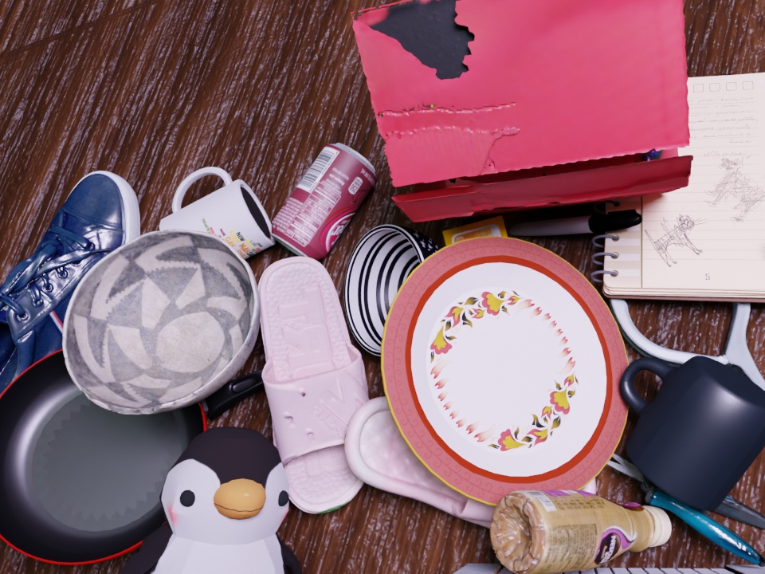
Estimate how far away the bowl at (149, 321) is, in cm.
67.5
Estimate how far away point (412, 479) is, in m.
0.603
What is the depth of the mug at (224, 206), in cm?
74.8
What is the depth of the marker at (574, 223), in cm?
67.5
